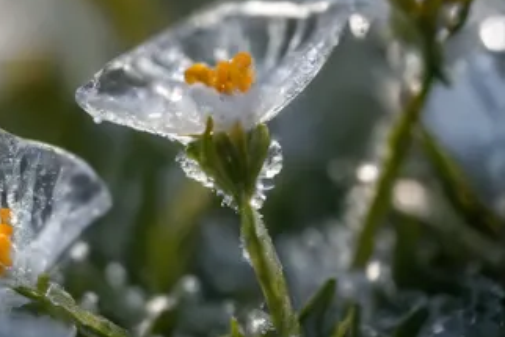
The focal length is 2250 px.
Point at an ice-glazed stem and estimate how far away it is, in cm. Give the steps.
Location: (391, 168)
Edges: (355, 267), (430, 63)
Size in pixels = √((430 − 355)² + (267 − 63)²) = 217 px
Real size ≈ 1.6 cm
Depth = focal length × real size ÷ size in pixels = 2250 × 1.6 ÷ 217 = 16.6 cm
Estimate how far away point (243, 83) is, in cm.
15.0
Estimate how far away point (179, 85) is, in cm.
15.4
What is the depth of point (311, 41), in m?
0.151
